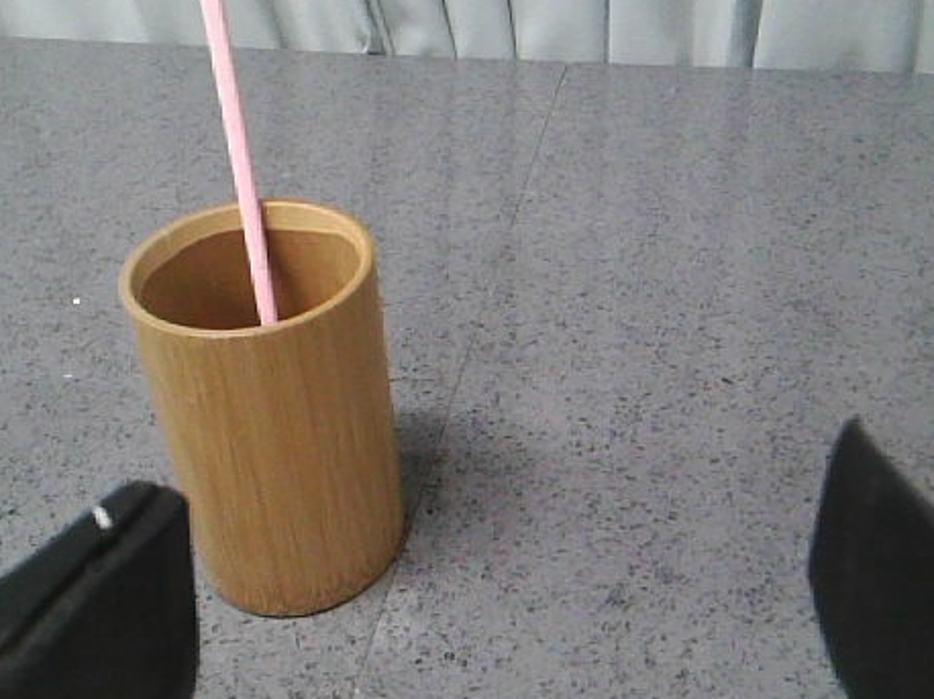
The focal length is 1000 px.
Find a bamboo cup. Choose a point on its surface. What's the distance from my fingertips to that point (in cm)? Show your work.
Where the fingertips would meet: at (502, 547), depth ≈ 11.7 cm
Bamboo cup: at (272, 412), depth ≈ 31.4 cm
Ahead = object depth − fingertip depth = 31.4 − 11.7 = 19.7 cm
Right of the fingertips ≈ -6.7 cm
Down from the fingertips ≈ 1.2 cm
Straight-line distance = √(ahead² + right² + down²) = √(19.7² + (-6.7)² + 1.2²) = 20.8 cm
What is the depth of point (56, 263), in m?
0.575
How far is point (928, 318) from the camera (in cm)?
49.6
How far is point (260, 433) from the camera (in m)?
0.319
